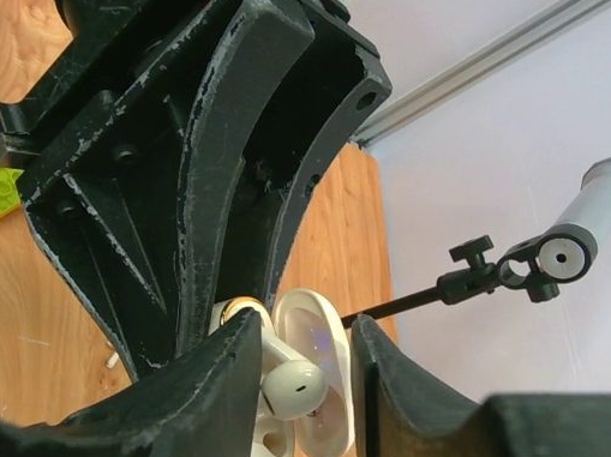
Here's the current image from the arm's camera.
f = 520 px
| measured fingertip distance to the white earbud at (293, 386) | 1.8cm |
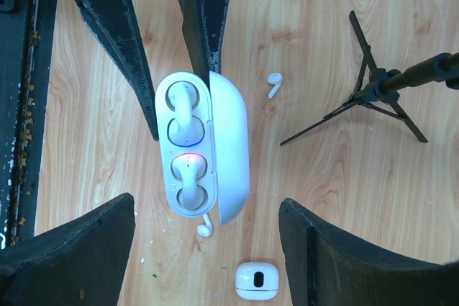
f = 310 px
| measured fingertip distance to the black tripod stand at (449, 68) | 22.1cm |
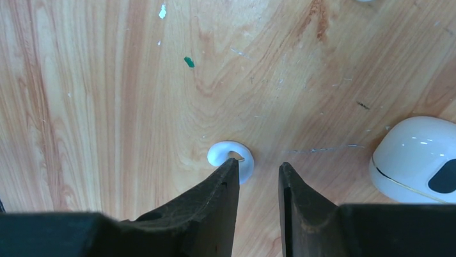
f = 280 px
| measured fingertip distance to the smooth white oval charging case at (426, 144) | 8.1cm |
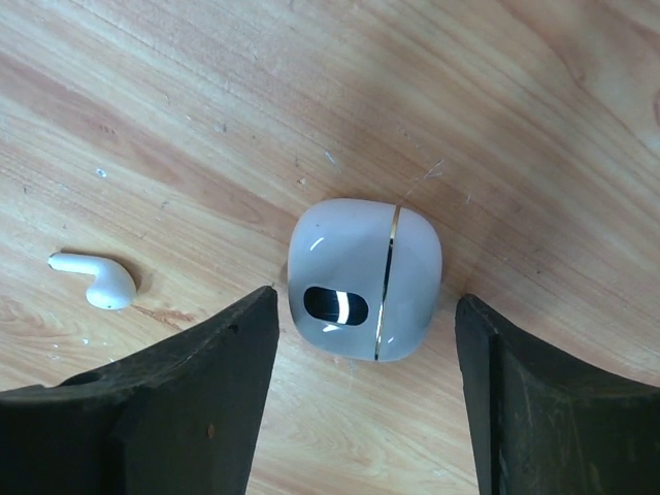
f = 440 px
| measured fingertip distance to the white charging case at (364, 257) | 3.5cm |
